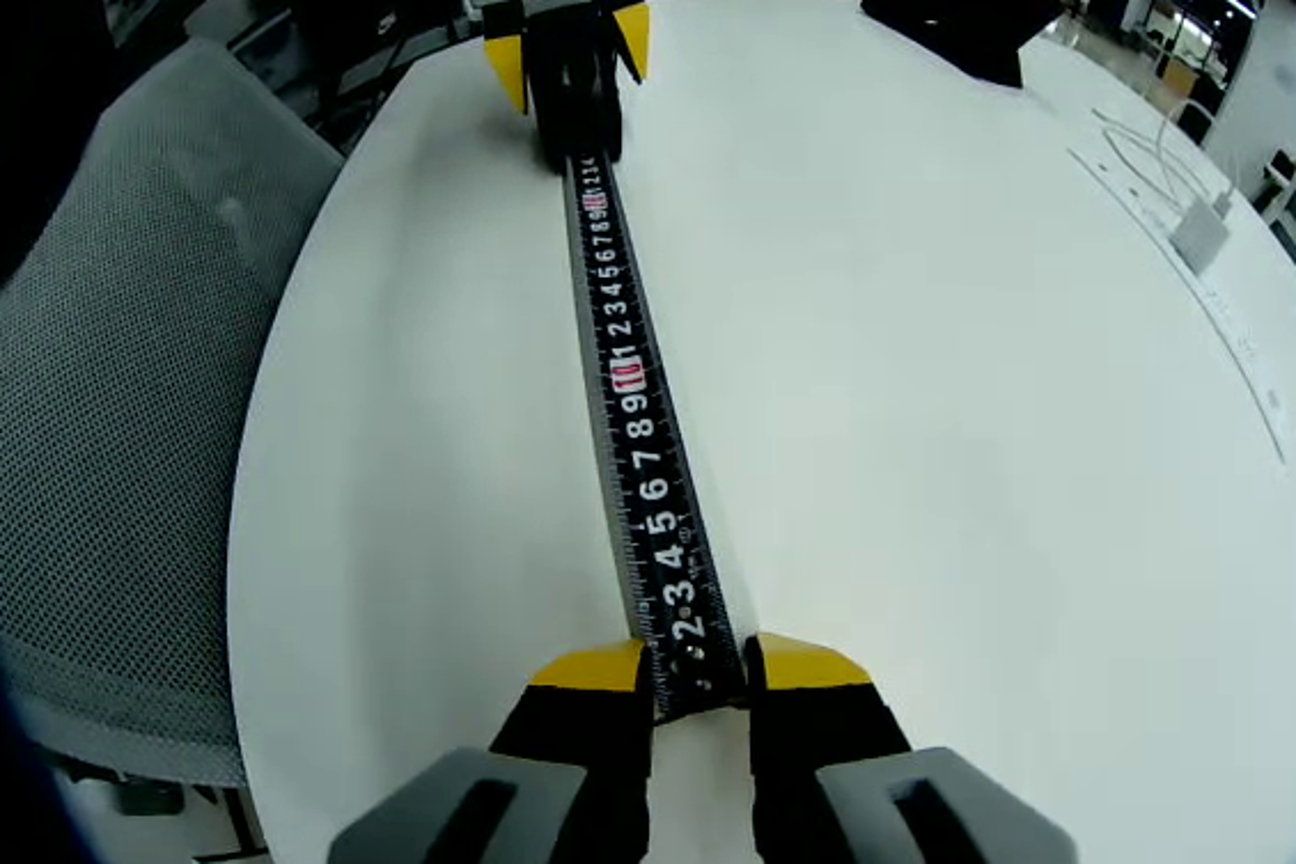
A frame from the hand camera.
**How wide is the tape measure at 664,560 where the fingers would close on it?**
Something like 0.025 m.

